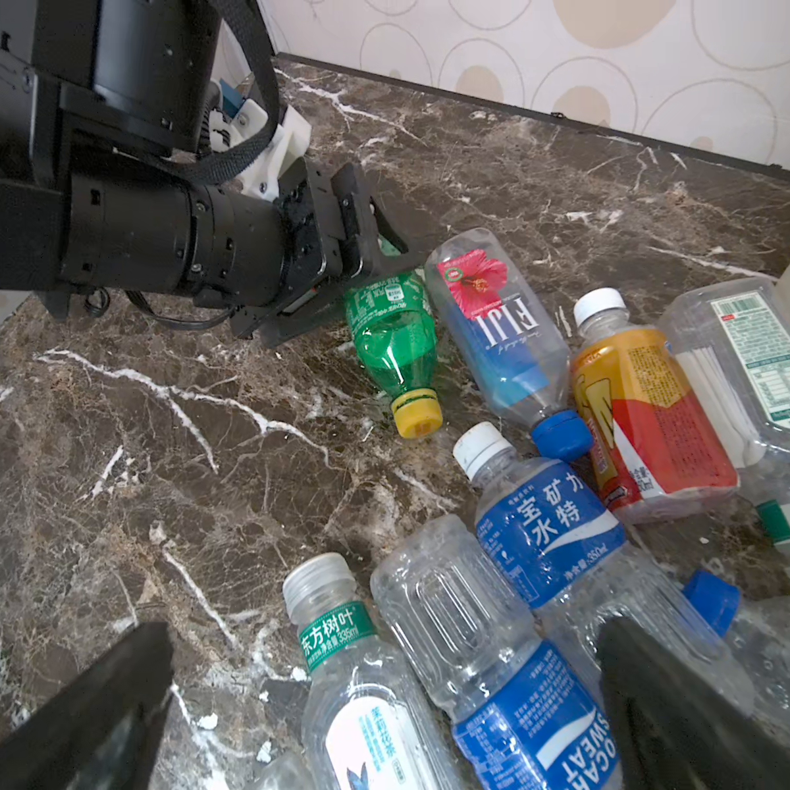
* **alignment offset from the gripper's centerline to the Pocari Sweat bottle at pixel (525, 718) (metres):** right by 0.060 / down by 0.108
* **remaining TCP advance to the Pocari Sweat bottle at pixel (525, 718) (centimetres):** 4.4
